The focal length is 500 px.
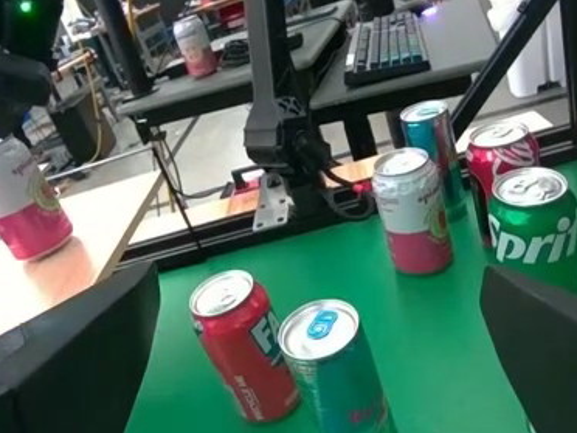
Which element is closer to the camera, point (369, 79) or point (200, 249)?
point (200, 249)

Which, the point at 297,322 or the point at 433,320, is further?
the point at 433,320

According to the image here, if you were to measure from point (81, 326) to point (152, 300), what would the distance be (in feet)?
0.10

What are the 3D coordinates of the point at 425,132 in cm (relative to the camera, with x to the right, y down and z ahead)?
(15.0, -9.2, 55.1)

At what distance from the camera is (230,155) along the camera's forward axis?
10.489 ft

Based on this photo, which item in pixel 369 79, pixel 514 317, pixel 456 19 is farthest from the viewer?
pixel 456 19

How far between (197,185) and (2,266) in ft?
8.14

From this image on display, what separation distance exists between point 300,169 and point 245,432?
13.29 inches

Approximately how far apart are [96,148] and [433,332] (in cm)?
432.4

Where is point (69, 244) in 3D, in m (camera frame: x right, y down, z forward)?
(-0.229, 0.029, 0.519)

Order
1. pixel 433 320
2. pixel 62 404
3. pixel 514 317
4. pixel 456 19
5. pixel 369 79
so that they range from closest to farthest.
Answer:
pixel 62 404 → pixel 514 317 → pixel 433 320 → pixel 369 79 → pixel 456 19

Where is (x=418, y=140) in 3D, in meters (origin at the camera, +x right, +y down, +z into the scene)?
(0.143, -0.085, 0.558)

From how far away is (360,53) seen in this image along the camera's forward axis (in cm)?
104.0

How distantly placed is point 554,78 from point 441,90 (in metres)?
2.29

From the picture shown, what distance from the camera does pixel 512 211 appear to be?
0.39 metres

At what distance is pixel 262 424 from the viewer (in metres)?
0.44

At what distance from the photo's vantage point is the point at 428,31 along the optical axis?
45.22 inches

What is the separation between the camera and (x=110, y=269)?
46.2cm

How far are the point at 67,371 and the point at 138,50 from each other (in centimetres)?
115.0

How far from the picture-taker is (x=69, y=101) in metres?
4.21

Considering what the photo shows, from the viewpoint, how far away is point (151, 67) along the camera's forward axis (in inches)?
48.73

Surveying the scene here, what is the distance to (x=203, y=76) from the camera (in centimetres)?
111.1

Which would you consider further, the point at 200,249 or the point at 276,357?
the point at 200,249
